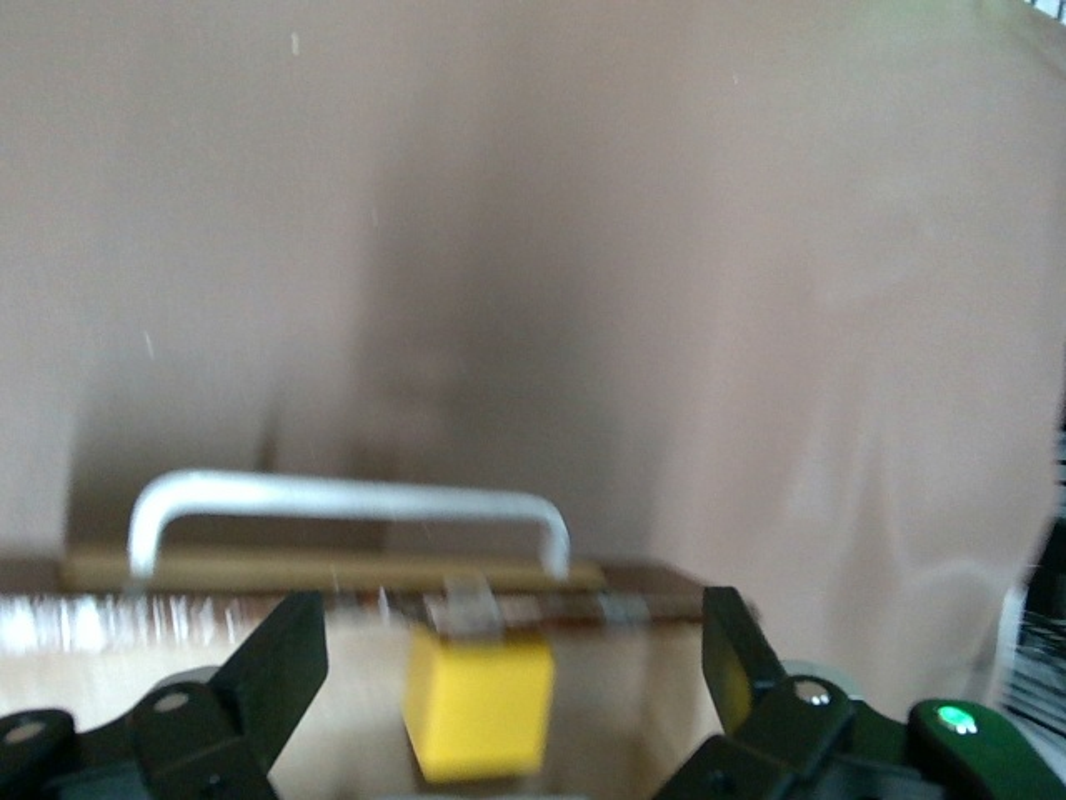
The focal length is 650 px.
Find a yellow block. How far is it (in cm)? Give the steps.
Location: (482, 707)
Opposite edges: (403, 705), (549, 713)
Apparent size = sqrt((549 - 403)^2 + (713 - 705)^2) = 146 px
Actual size: about 6.3 cm
Depth = focal length * actual size / apparent size = 650 * 6.3 / 146 = 28.0 cm
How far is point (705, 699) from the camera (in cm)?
34.4
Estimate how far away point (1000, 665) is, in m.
0.637
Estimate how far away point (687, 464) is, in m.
0.491
